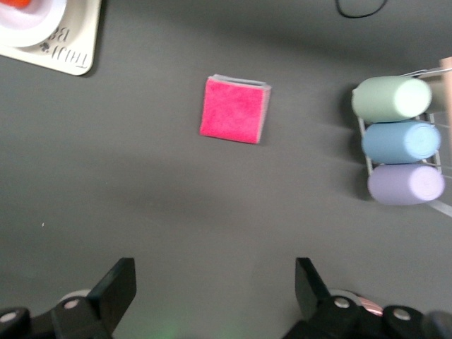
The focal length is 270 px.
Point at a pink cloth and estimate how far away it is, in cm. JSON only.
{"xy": [236, 102], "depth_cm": 53.7}
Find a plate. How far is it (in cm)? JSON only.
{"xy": [27, 26], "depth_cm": 55.8}
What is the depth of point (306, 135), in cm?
55.3
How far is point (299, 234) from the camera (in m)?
0.598
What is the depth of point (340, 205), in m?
0.577
